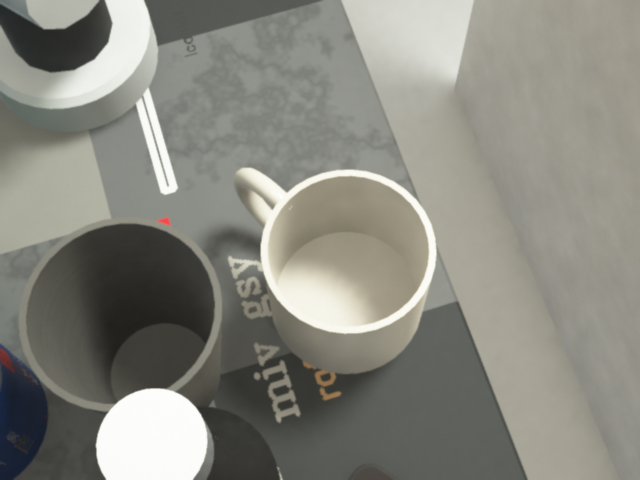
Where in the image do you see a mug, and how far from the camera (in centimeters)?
(342, 265), 52.7 centimeters

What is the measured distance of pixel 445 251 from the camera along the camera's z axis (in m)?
1.362

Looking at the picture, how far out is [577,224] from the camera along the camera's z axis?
1.128 m

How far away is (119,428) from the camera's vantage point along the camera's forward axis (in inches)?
10.57

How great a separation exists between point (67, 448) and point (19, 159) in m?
0.168

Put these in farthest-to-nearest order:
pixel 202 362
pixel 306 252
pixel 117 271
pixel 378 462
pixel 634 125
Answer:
pixel 634 125, pixel 306 252, pixel 378 462, pixel 117 271, pixel 202 362

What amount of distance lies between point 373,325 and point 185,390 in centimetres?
8.9

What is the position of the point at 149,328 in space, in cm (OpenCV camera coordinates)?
(-8.9, 4.6, 51.5)

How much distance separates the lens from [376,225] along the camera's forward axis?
1.693 feet

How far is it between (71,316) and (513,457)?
0.227 meters

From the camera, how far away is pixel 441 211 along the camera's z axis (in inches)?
54.51

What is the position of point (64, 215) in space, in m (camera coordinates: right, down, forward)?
(-0.142, -0.014, 0.544)

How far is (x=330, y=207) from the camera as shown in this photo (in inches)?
19.71

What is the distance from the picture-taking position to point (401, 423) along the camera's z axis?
19.65 inches

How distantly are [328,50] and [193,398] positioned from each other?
0.239 m

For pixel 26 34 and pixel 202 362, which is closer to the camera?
pixel 202 362

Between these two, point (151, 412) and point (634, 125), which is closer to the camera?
point (151, 412)

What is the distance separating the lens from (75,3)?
0.473 metres
